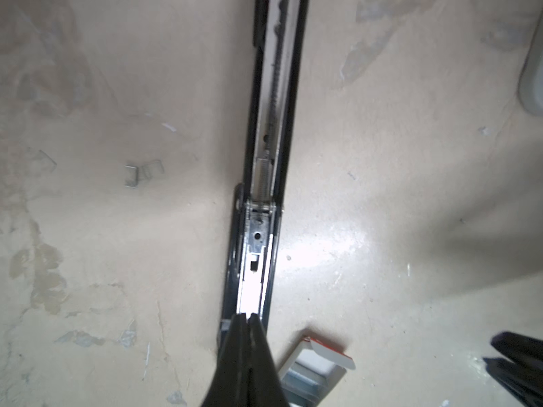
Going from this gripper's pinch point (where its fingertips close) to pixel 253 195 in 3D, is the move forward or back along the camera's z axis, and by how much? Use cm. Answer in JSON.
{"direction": "forward", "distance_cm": 3.0}

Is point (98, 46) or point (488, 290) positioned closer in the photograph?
point (98, 46)

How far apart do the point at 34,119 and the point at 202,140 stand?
107 millimetres

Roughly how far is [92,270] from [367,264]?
200mm

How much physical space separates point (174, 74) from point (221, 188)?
6.9cm

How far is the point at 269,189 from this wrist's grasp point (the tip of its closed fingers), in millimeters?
64

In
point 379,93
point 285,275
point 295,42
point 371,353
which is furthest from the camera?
point 371,353

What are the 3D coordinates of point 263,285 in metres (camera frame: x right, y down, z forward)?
(-0.006, 0.046, 0.140)

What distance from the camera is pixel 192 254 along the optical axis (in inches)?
6.23

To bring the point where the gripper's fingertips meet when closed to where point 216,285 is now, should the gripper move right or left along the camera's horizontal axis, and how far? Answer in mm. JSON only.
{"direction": "left", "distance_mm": 30}

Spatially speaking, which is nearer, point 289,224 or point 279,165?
point 279,165

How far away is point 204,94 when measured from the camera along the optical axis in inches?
5.12

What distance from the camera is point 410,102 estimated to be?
0.142m

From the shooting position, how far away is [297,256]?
0.541ft

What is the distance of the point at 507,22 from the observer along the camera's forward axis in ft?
0.443

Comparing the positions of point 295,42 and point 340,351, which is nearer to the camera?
point 295,42

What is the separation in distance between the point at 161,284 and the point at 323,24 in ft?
0.619

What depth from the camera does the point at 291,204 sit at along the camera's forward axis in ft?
0.503

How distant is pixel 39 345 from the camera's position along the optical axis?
17.1 cm

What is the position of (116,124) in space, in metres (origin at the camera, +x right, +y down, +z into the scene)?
(-0.096, -0.046, 0.130)

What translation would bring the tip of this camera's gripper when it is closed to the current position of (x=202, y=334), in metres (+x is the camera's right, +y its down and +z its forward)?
(-0.043, 0.049, 0.083)

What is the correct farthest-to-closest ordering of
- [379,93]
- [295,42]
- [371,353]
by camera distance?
[371,353] → [379,93] → [295,42]

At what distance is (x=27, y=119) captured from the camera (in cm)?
12.4

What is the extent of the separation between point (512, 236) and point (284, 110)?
0.573 feet

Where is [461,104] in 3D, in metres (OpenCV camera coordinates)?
(0.109, -0.054, 0.145)

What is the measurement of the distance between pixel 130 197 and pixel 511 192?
0.246 meters

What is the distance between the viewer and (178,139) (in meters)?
0.136
